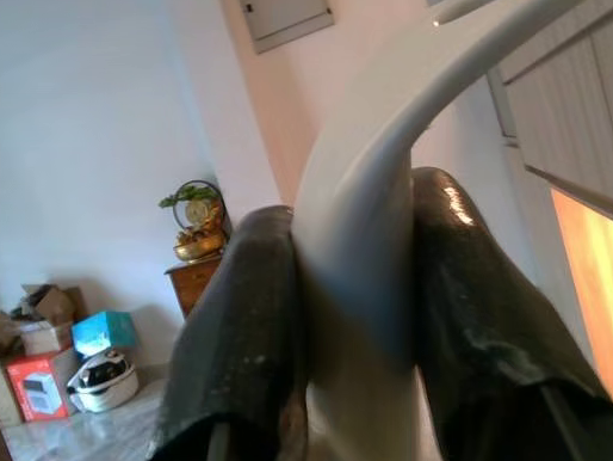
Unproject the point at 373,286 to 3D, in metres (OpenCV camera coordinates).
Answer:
(0.010, 0.008, 0.070)

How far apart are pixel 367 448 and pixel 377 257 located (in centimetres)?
4.0

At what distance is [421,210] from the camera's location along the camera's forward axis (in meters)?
0.074

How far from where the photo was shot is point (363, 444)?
8.7 centimetres

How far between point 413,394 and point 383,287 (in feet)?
0.079

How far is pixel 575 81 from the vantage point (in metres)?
0.907

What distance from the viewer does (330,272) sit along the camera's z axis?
70 mm

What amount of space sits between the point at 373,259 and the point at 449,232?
0.011 meters

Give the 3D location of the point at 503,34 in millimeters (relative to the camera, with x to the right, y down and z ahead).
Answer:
(25, -25, 59)

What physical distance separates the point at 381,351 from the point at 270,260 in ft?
0.077

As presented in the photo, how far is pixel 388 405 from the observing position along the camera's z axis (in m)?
0.083

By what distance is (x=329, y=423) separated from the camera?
0.281 ft

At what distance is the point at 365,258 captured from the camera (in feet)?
0.223

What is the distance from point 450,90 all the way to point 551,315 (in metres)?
0.036

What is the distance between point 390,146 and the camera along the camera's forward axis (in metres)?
0.061

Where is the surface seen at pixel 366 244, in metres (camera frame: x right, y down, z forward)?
(0.008, 0.002, 0.067)

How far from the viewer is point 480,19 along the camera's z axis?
0.200 feet

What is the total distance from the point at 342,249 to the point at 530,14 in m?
0.038
